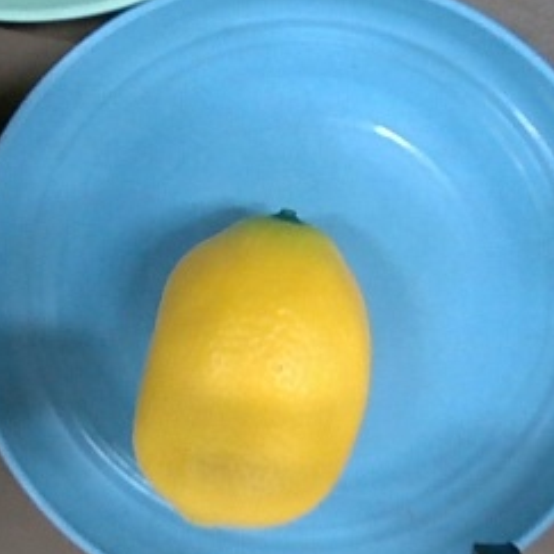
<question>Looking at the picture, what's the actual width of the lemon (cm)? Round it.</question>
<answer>6 cm</answer>
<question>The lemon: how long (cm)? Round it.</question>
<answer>8 cm</answer>
